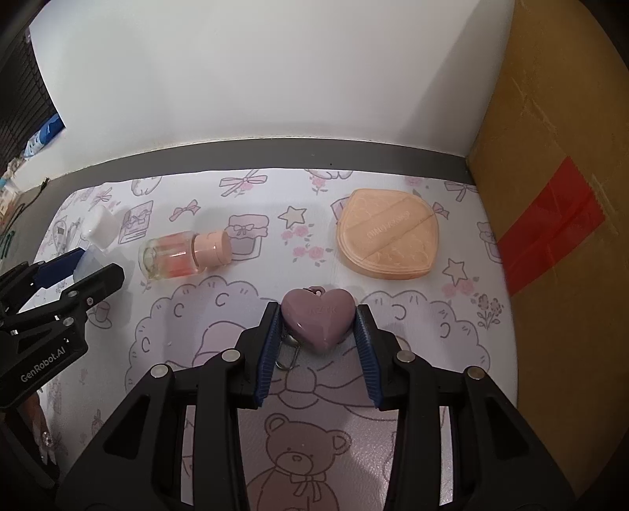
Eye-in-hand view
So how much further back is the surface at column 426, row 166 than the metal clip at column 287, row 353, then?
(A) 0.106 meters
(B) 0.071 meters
(B) 0.071 meters
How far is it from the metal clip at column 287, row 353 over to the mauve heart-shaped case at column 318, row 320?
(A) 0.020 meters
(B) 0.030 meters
(B) 0.030 meters
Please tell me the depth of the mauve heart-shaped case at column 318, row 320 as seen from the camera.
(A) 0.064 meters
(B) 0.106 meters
(B) 0.106 meters
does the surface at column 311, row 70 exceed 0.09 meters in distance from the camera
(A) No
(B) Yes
(B) Yes
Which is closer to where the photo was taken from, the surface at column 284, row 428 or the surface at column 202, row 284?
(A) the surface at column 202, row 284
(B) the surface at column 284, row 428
(B) the surface at column 284, row 428
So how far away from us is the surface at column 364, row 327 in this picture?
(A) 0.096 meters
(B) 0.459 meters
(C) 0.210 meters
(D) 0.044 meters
(A) 0.096 meters
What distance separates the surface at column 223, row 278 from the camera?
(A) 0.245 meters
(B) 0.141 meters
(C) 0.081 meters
(B) 0.141 meters
